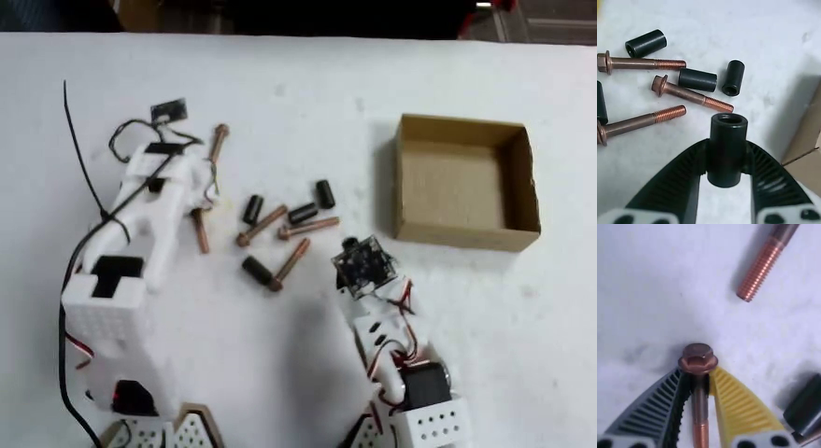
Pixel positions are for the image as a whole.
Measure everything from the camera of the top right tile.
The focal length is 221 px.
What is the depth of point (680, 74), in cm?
19.5
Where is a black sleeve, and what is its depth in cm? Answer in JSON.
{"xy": [726, 147], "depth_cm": 11.5}
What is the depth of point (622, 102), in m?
0.183
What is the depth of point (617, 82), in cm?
18.9
